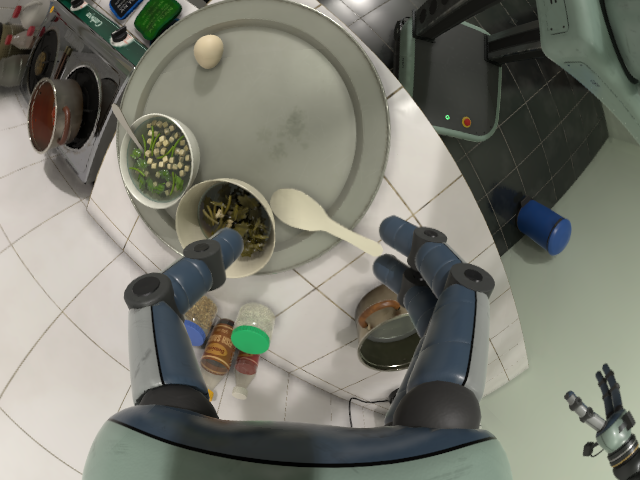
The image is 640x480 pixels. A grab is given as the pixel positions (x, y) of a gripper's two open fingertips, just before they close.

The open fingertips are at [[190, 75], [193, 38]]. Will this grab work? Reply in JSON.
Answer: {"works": false, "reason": "misses"}

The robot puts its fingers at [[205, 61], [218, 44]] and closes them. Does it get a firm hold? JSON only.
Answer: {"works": false, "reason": "too_narrow"}

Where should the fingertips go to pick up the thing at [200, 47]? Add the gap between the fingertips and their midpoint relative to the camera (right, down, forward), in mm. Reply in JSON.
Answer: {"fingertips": [[199, 71], [225, 34]], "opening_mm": 76, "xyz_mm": [-174, -301, 282]}

